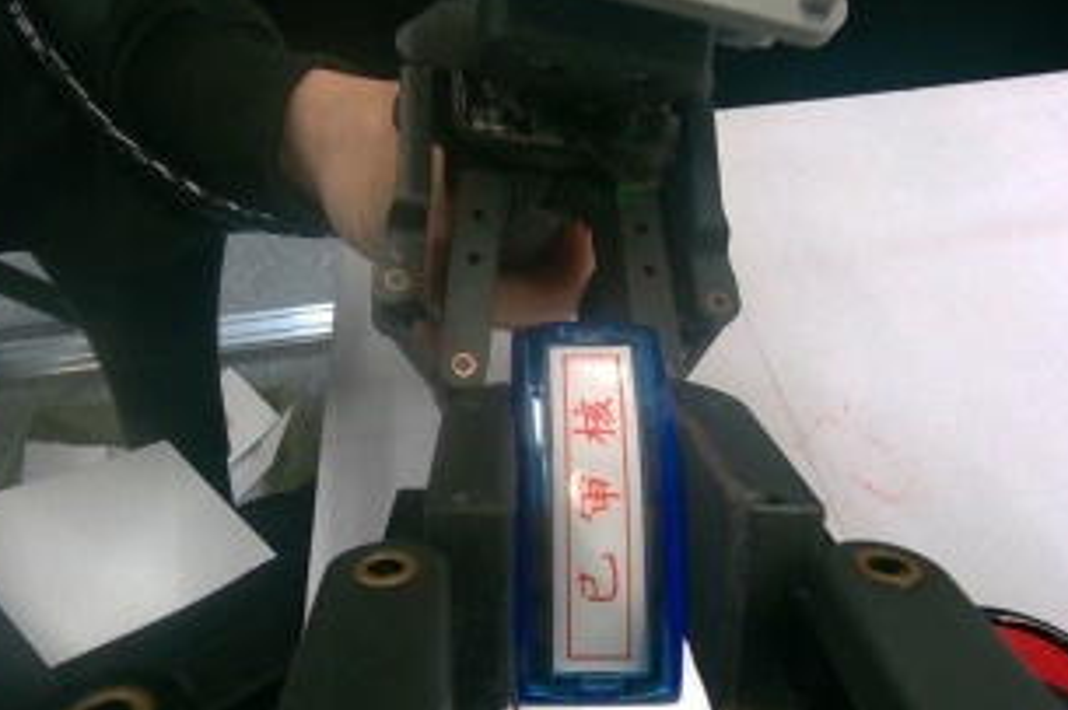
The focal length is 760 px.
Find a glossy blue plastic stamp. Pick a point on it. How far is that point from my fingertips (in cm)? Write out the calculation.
Where the fingertips would meet: at (580, 449), depth ≈ 11.2 cm
Glossy blue plastic stamp: at (597, 428), depth ≈ 8.9 cm
Forward = object depth − fingertip depth = 8.9 − 11.2 = -2.3 cm
Right of the fingertips ≈ 0.0 cm
Down from the fingertips ≈ -0.4 cm
Straight-line distance = √(forward² + right² + down²) = √((-2.3)² + 0.0² + (-0.4)²) = 2.3 cm
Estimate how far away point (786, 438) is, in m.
0.314
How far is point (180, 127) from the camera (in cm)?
25.8
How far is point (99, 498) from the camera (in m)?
0.339
